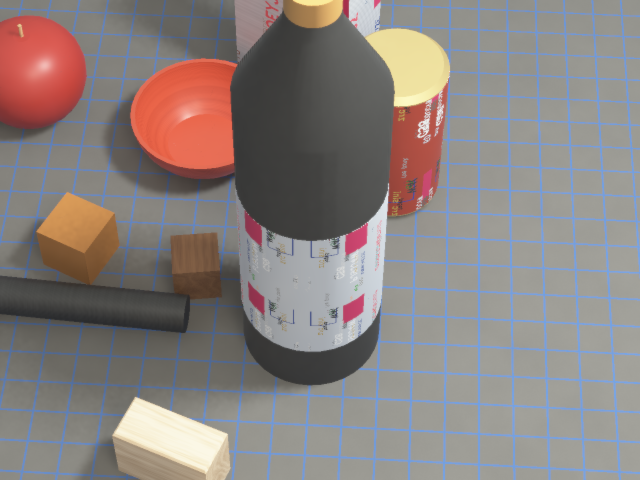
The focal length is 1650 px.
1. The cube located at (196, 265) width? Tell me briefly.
Maybe 1.2 inches.
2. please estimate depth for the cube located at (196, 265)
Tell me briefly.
I'd say 41.7 inches.
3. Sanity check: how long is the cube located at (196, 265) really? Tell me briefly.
Best guess, 1.7 inches.
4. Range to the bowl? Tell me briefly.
I'd say 45.9 inches.
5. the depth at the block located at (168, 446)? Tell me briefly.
The block located at (168, 446) sits about 37.9 inches away.
